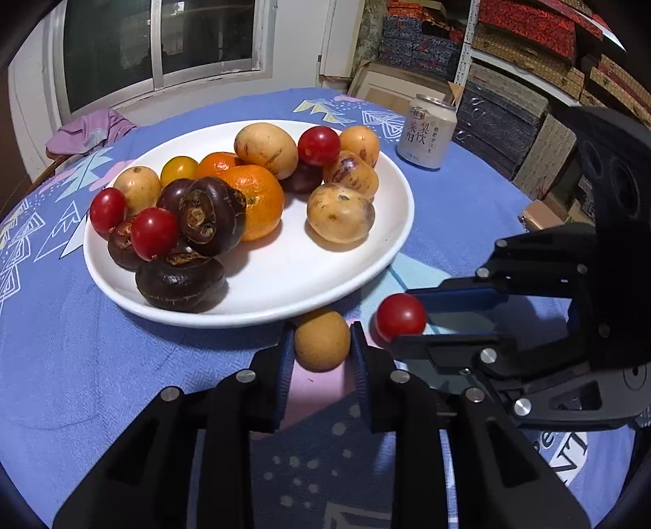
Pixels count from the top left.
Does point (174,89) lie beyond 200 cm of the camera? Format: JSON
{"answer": false}
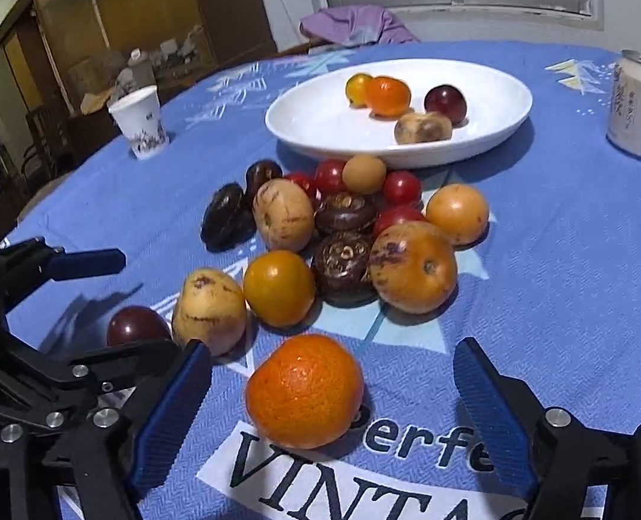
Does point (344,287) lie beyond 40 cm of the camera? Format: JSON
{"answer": false}
